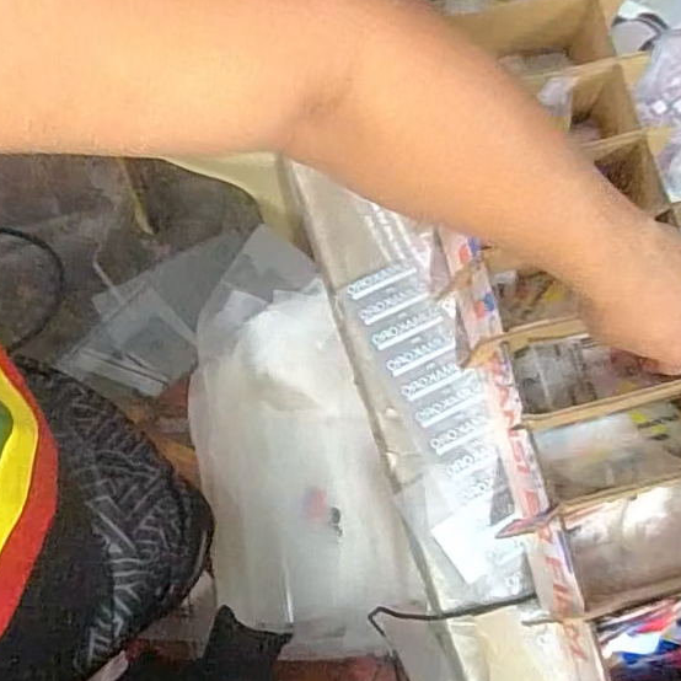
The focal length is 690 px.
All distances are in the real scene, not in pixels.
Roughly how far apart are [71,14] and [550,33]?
0.516m

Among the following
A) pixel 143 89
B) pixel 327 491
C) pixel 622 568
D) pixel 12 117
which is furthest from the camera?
pixel 327 491

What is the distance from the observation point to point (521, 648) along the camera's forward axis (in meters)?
0.498

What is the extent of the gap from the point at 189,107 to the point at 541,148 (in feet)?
0.578

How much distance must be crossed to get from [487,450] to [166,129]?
0.394 meters

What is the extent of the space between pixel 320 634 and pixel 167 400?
58.6 cm

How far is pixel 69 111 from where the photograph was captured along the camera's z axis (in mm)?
202

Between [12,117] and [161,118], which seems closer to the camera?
[12,117]

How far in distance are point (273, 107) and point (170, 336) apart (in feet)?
3.963

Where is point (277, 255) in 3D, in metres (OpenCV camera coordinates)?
(-0.091, -0.119, 1.008)

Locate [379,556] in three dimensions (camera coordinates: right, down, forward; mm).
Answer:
(57, 320, 983)

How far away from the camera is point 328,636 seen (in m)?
0.944

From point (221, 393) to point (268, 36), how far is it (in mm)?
748

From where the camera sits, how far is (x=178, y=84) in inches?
8.87

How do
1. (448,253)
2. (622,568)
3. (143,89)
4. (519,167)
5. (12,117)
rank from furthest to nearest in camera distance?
(448,253) → (622,568) → (519,167) → (143,89) → (12,117)

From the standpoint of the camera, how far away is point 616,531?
498 millimetres

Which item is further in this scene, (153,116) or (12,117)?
(153,116)

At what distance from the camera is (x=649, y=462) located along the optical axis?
513 millimetres

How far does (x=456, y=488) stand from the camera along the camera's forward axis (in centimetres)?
53.6

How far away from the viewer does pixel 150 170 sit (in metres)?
1.473

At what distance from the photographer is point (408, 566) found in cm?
97.1

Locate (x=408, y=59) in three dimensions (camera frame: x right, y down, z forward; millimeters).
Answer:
(26, -106, 277)

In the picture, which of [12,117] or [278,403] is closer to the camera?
[12,117]
